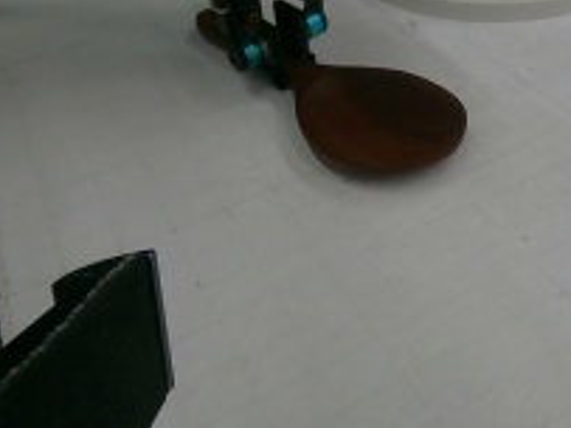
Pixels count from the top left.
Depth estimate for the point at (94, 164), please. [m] Approximately 0.325 m
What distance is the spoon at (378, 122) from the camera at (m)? Approximately 0.293 m
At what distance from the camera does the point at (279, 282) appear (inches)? Approximately 9.7 in
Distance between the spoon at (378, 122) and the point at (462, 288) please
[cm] Approximately 10.0 cm
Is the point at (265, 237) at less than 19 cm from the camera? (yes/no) No
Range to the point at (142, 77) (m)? Approximately 0.382 m
